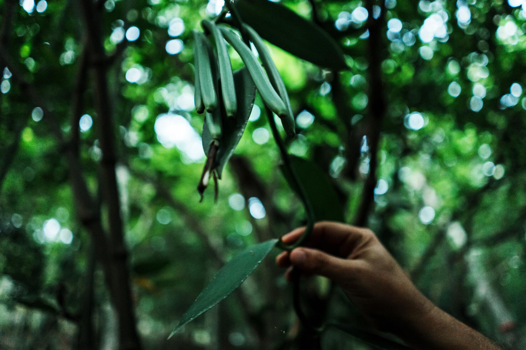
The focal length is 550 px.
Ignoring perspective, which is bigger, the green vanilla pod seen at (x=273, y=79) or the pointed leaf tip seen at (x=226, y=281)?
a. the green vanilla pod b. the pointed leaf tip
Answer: b
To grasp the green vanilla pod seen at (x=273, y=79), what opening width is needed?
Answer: 1.3 cm.
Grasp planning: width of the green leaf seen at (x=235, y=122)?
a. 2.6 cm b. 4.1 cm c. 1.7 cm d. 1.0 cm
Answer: b
